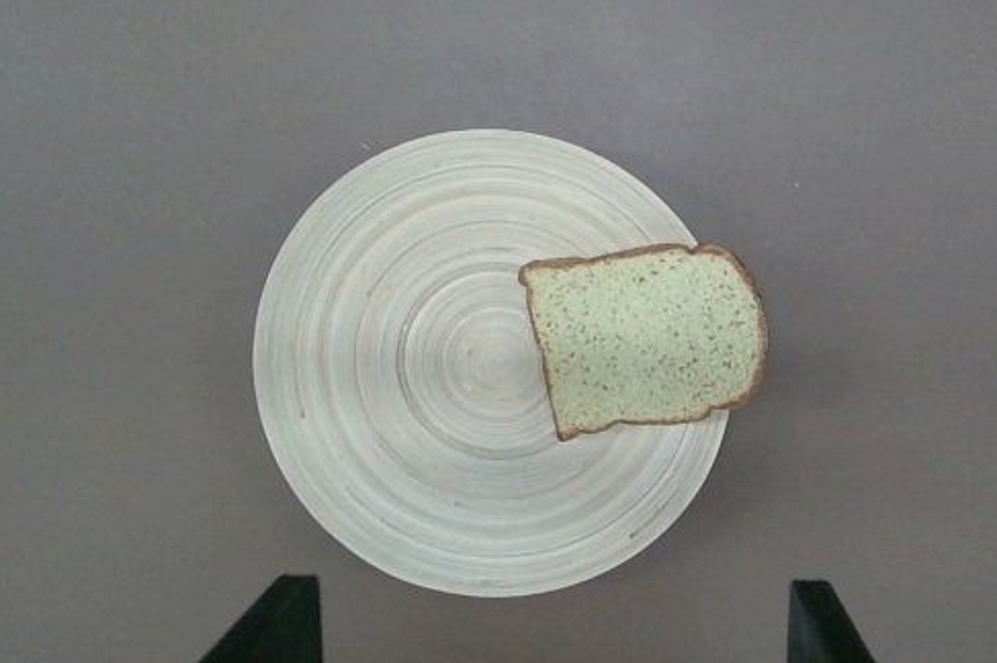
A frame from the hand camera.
end effector aim correction toward the bread at (649, 336) - Right by 3.5 centimetres, then up by 1.0 centimetres.
sideways move to the plate at (394, 352) - Left by 13.0 centimetres.
the plate at (394, 352) forward separation from the jaw tips along the gripper's axis - 35.4 centimetres.
